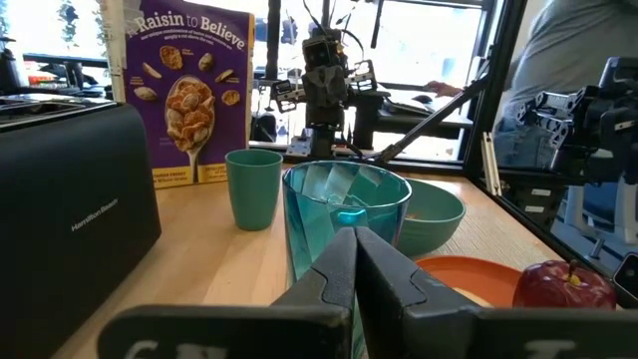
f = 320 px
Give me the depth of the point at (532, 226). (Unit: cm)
54.3 centimetres
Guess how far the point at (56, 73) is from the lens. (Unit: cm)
204.7 centimetres
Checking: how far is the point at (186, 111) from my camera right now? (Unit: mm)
551 millimetres
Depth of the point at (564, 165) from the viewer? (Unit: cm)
78.3 centimetres
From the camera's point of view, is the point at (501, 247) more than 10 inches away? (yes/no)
yes
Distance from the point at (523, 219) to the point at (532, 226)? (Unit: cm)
2.6 centimetres
